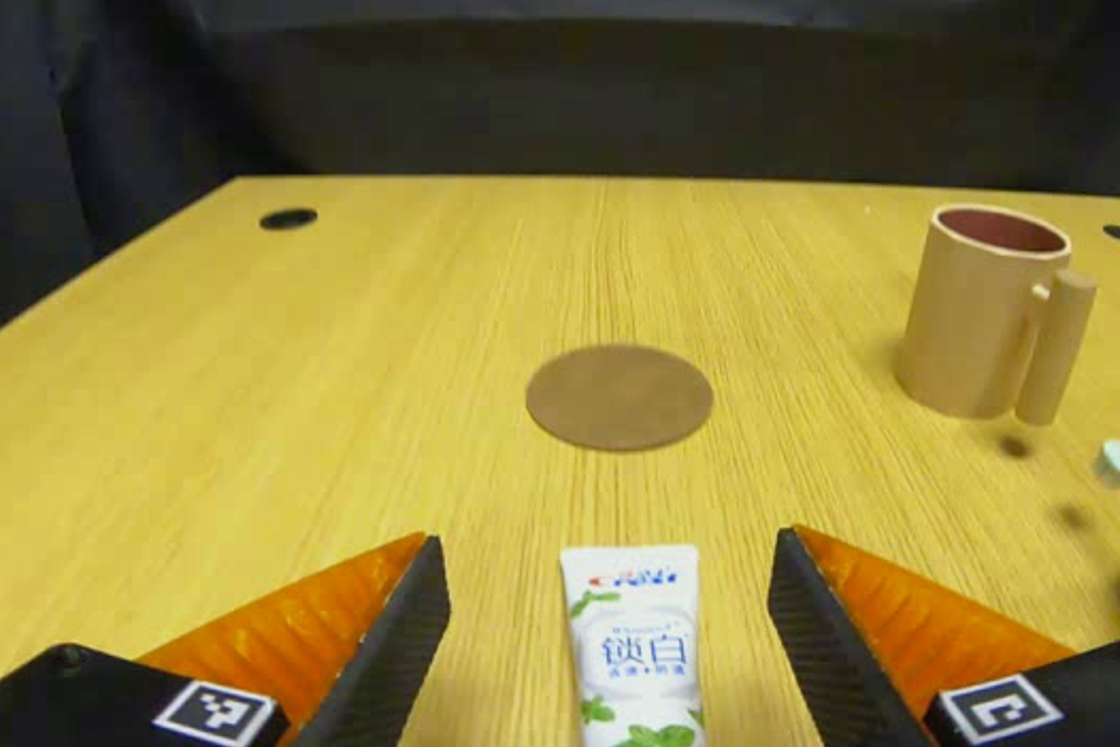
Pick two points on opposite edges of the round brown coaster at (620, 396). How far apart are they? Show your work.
True span ≈ 9.0 cm
Opposite edges: (526, 397), (714, 397)
Span in pixels = 714 - 526 = 188 px
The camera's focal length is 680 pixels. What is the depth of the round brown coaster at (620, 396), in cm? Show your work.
Depth = focal length * true span / span in pixels = 680 * 9.0 / 188 = 32.6 cm
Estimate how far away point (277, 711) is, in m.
0.066
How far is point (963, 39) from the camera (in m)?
0.595
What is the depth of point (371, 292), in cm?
42.1
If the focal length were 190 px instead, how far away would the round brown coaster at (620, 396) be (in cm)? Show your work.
Depth = focal length * true span / span in pixels = 190 * 9.0 / 188 = 9.1 cm
